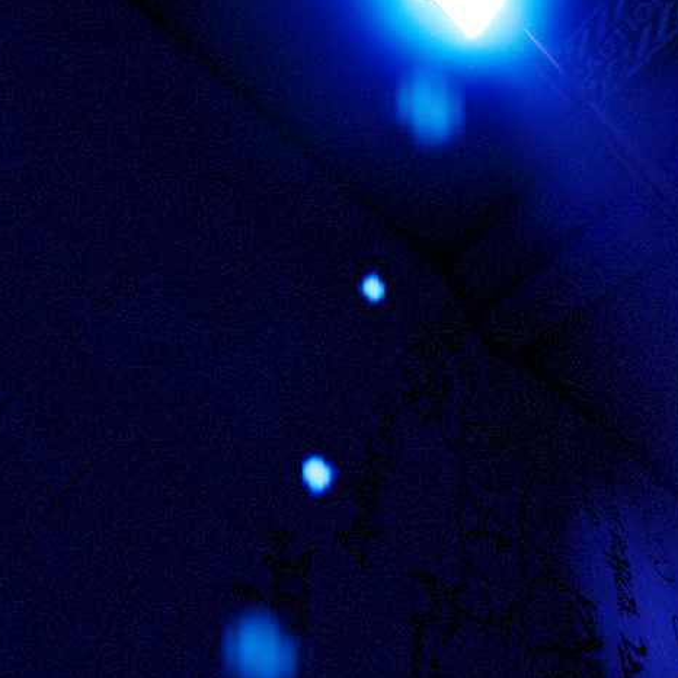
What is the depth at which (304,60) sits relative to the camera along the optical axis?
4.48 m

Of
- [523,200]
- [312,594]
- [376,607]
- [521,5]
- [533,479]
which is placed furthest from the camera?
[523,200]

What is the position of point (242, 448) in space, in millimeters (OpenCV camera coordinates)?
(-468, 541, 2248)

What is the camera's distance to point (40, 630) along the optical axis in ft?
4.61

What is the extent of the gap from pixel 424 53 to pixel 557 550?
425 centimetres

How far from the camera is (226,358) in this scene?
2544mm

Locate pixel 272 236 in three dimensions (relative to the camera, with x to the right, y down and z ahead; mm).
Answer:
(-491, -757, 3564)

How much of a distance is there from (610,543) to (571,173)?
3324 mm

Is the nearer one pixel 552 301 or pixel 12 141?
pixel 12 141

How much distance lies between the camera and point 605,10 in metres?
3.79

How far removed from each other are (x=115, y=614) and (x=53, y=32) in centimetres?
379

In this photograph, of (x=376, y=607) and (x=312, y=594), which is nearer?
(x=312, y=594)

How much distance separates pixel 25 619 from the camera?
1.40 metres

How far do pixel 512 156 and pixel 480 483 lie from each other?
3090mm

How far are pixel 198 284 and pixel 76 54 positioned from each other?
207 centimetres

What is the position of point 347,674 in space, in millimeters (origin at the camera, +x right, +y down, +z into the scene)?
(36, 1413, 1868)

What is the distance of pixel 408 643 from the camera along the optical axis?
2.12 m

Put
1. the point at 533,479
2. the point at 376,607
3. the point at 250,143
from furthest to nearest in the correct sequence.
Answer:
1. the point at 250,143
2. the point at 533,479
3. the point at 376,607

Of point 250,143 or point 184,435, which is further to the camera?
point 250,143

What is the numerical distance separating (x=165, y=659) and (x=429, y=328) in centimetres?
327

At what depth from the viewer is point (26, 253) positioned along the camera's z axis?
7.25ft

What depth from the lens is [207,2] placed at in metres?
4.42

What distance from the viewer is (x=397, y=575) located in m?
2.34
